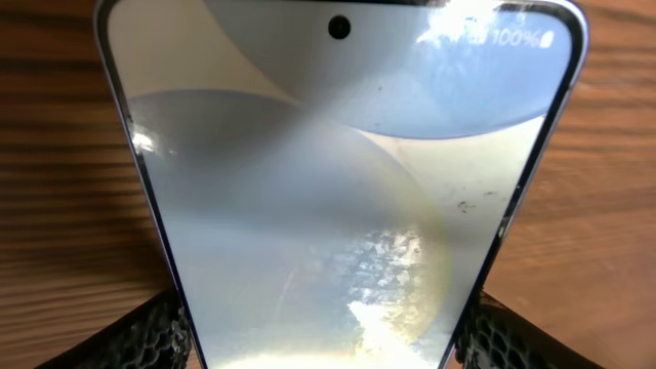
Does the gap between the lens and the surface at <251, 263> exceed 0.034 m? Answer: yes
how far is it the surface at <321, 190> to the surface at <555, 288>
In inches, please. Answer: about 5.6 in
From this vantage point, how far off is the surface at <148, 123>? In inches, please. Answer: about 2.4 in
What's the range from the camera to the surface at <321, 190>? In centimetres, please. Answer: about 6.9 cm
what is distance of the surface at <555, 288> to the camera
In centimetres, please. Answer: about 15.2 cm
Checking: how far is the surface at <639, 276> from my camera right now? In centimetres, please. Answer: about 16.7 cm
